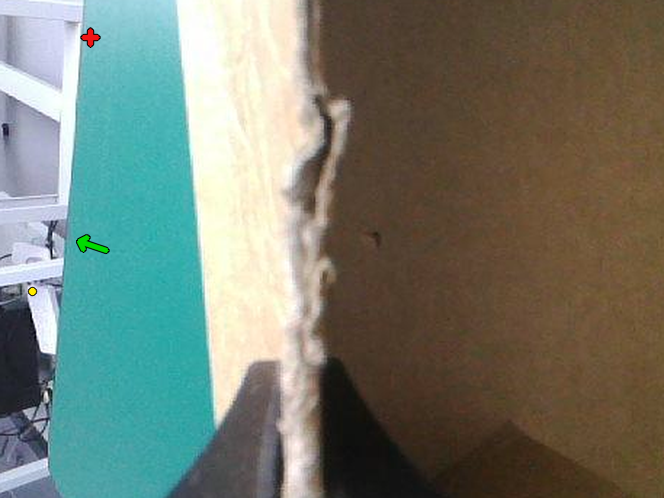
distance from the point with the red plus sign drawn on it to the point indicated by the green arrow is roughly 18.0 centimeters
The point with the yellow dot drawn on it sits 259.3 centimeters from the camera.
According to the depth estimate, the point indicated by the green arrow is 63.1 centimeters from the camera.
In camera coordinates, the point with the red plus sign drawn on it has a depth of 56.3 centimeters.
